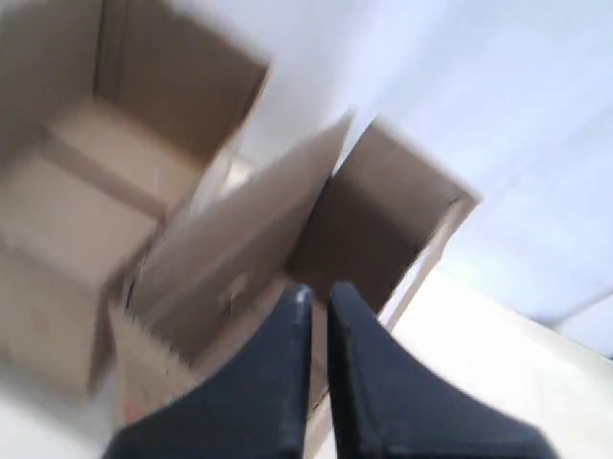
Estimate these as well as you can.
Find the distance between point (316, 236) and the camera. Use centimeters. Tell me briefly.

The depth is 53.9 cm.

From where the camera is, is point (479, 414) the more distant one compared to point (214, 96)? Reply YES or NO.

NO

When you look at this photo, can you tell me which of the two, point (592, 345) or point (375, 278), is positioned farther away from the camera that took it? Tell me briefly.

Point (592, 345), I'd say.

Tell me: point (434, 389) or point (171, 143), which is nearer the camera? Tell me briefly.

Point (434, 389), by the look of it.

